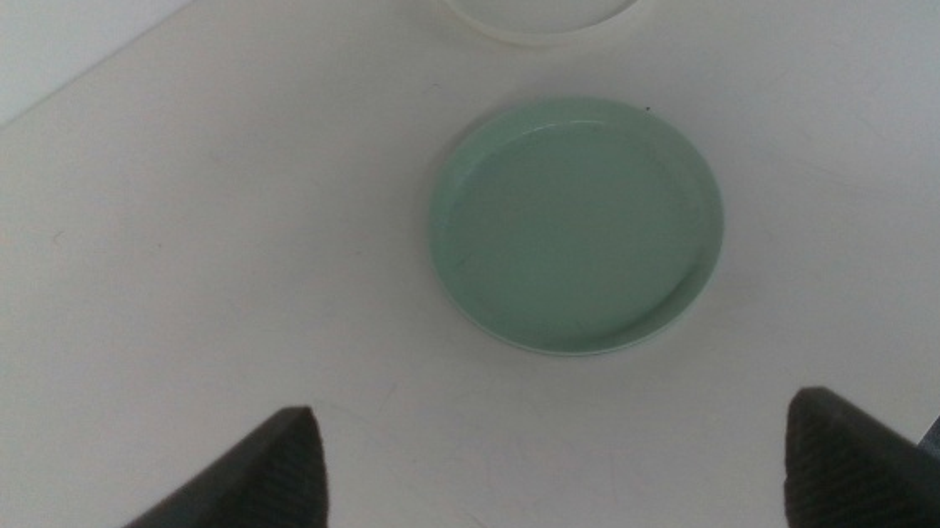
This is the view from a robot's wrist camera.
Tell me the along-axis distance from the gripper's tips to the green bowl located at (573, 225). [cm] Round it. 38 cm
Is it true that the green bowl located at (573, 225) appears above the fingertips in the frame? yes
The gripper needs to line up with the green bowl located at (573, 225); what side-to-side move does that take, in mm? 22 mm right
